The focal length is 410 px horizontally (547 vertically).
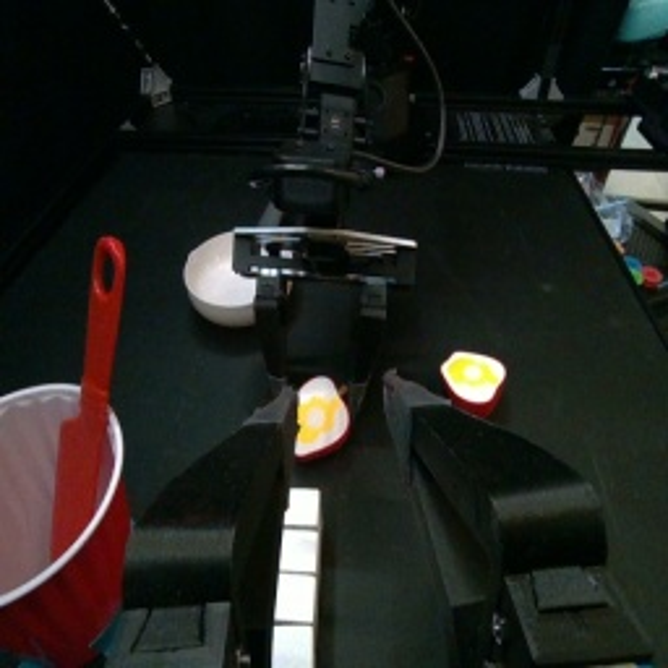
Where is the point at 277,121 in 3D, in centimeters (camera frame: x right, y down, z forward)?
(-13.1, -37.0, 93.2)

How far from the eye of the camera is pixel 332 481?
0.361m

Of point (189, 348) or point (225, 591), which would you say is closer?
point (225, 591)

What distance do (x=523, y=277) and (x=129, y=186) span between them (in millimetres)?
652

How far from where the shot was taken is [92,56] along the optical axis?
2.549ft

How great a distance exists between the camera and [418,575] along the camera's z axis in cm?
31.2

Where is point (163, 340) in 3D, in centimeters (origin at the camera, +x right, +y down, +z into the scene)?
(-20.2, 0.3, 47.8)

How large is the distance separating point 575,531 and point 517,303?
476 millimetres

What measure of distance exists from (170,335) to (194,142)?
43.5cm

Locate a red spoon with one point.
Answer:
(100, 303)

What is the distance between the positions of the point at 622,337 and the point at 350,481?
0.349 meters

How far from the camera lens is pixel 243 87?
103.7cm

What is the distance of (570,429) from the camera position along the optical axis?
0.394 meters

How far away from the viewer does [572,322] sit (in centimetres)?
48.6

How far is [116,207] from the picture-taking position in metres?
0.672

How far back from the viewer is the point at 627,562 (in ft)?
1.040

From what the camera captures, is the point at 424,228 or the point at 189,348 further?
the point at 424,228

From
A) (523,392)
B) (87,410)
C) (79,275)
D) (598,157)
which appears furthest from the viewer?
(598,157)
